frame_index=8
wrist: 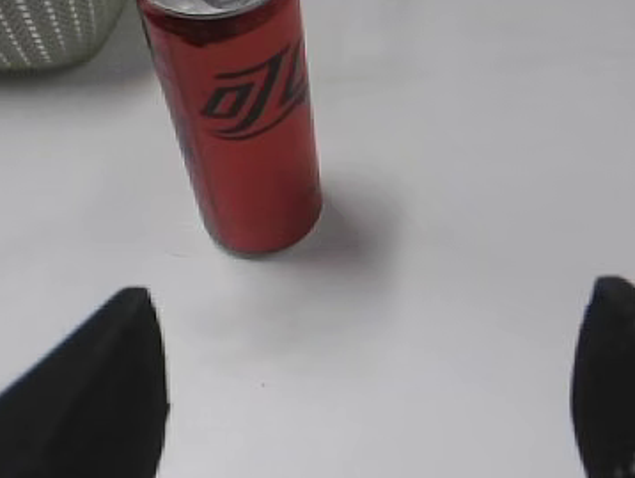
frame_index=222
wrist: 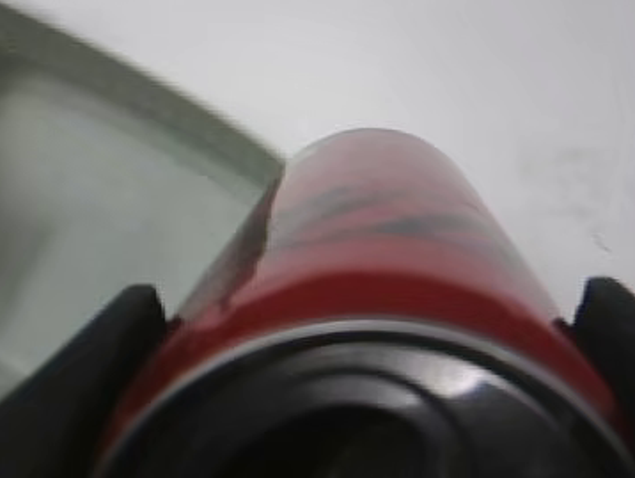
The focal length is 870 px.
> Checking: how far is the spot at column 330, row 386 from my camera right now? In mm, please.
about 82 millimetres
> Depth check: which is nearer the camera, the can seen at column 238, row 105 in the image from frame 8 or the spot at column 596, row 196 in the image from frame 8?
the can seen at column 238, row 105 in the image from frame 8
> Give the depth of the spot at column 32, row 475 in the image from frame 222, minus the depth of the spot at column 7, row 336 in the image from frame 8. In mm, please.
-301 millimetres
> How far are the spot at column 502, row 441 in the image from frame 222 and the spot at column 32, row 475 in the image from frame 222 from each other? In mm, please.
about 42 millimetres
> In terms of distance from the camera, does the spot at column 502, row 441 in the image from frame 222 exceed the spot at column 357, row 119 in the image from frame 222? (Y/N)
N
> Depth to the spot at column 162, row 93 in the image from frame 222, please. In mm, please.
about 417 millimetres
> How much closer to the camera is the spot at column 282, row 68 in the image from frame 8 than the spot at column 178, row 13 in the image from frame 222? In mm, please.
122 millimetres
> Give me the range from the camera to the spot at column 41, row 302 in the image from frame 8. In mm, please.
about 388 millimetres
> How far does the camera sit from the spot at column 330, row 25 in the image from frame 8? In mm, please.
about 474 millimetres
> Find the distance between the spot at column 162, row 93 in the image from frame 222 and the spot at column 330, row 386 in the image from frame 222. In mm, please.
about 353 millimetres
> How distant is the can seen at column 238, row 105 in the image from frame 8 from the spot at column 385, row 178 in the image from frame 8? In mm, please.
about 114 millimetres
